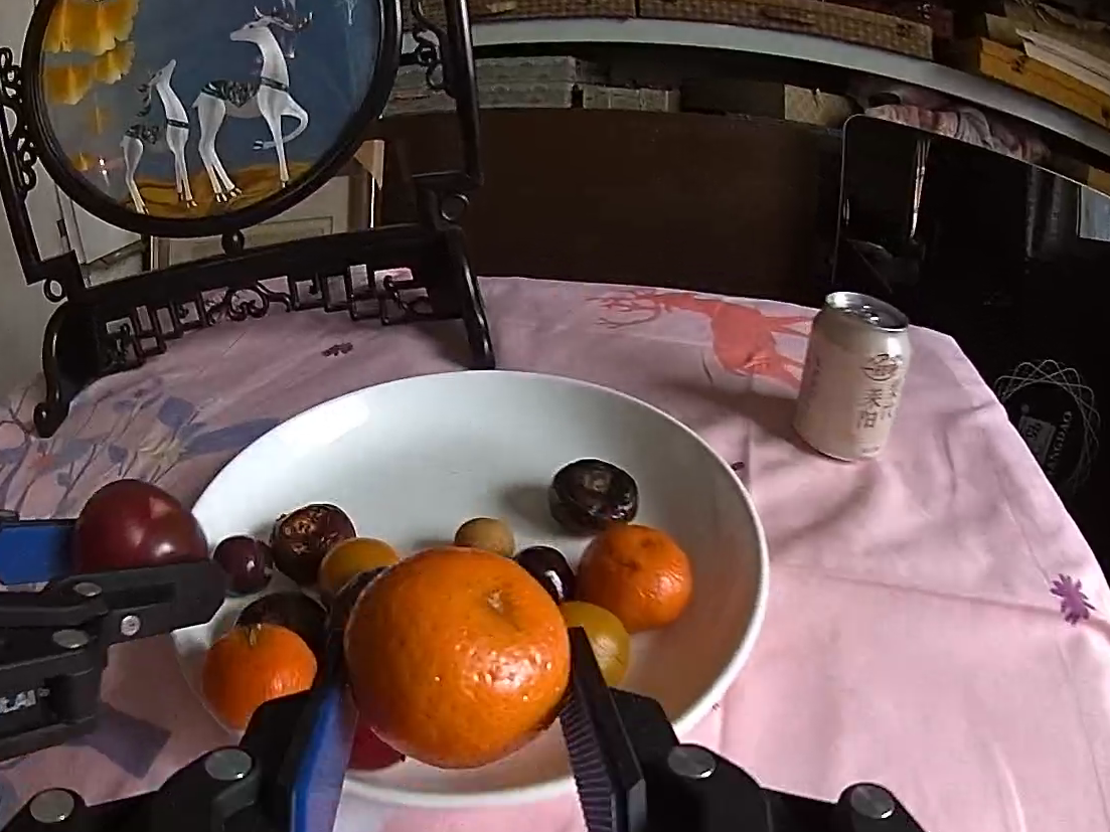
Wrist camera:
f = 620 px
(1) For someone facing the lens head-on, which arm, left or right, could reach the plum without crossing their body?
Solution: Right.
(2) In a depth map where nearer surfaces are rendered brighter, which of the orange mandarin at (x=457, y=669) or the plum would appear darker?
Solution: The plum.
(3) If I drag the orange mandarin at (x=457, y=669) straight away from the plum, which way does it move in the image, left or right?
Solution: Right.
